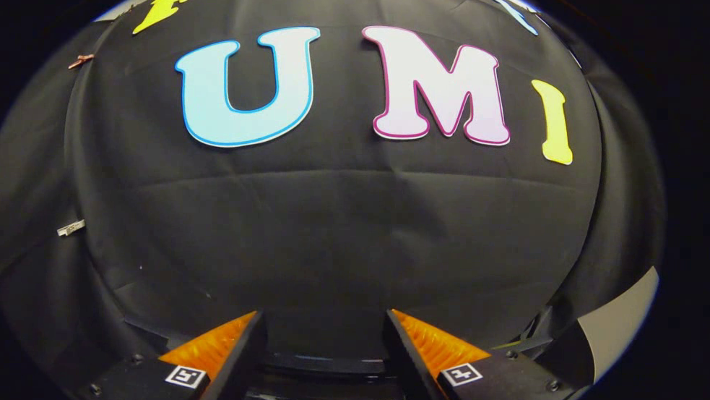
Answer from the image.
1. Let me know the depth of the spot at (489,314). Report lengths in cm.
Approximately 62.3 cm.
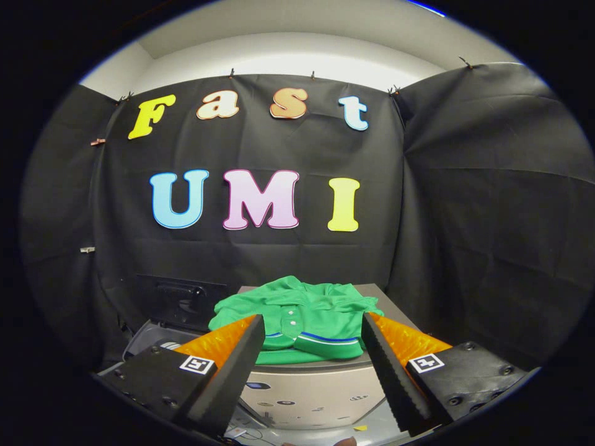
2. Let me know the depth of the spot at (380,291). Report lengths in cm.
Approximately 45.1 cm.
